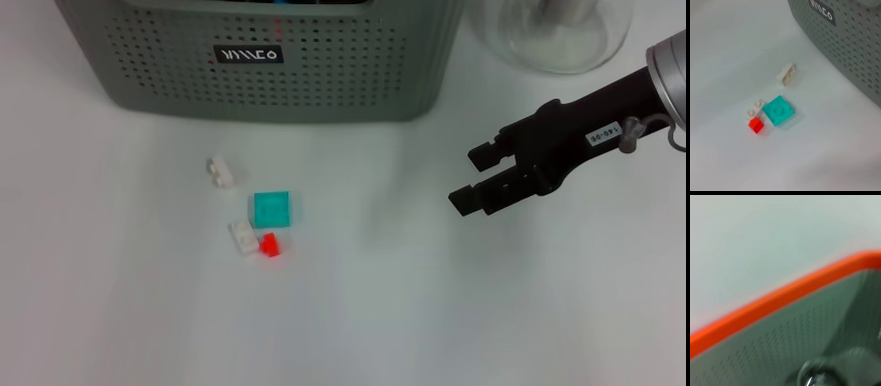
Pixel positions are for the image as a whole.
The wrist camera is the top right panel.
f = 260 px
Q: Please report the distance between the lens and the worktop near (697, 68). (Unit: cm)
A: 47.9 cm
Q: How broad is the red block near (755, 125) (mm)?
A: 17 mm
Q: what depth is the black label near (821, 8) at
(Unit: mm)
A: 292 mm
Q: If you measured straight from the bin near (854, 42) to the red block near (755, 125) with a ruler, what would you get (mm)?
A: 156 mm
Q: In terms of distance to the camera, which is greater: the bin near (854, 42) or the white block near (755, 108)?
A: The white block
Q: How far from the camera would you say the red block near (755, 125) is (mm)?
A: 342 mm
